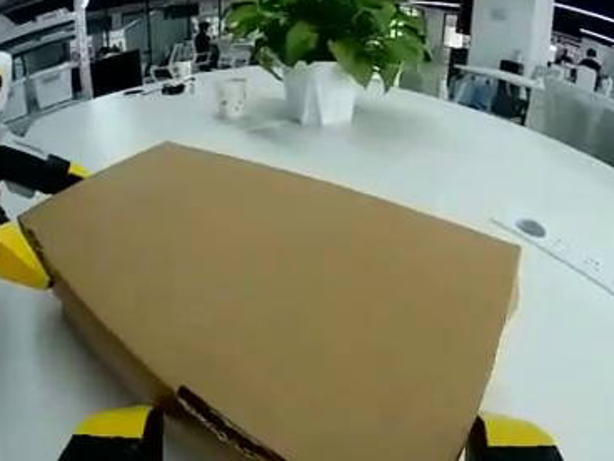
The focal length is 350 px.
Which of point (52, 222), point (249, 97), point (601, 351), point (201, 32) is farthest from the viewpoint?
point (201, 32)

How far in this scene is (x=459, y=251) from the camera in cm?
14.9

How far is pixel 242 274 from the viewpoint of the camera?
0.138 meters

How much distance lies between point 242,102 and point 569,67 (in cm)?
544.5

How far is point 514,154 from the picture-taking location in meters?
0.595

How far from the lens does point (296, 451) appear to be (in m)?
0.076

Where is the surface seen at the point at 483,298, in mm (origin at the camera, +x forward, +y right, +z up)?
(123, 68, -26)

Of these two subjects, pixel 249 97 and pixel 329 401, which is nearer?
pixel 329 401

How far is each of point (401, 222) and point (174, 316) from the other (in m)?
0.113

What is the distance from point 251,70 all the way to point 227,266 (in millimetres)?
1572

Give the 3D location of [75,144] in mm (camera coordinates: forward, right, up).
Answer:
(651, -517, 199)

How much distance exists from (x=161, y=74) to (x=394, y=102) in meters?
4.612

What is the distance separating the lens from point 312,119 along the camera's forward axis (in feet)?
2.172

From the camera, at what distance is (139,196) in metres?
0.200

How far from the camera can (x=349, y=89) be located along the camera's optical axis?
2.121 ft

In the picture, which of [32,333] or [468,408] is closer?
[468,408]

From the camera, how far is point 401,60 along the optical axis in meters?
0.565

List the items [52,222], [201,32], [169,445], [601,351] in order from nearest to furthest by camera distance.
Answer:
1. [169,445]
2. [52,222]
3. [601,351]
4. [201,32]

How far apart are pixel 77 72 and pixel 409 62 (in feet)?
7.437

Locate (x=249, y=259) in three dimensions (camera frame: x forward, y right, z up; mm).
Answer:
(146, -24, -12)

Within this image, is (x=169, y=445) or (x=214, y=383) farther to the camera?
(x=169, y=445)

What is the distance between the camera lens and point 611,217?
397mm

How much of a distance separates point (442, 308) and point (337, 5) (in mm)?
580
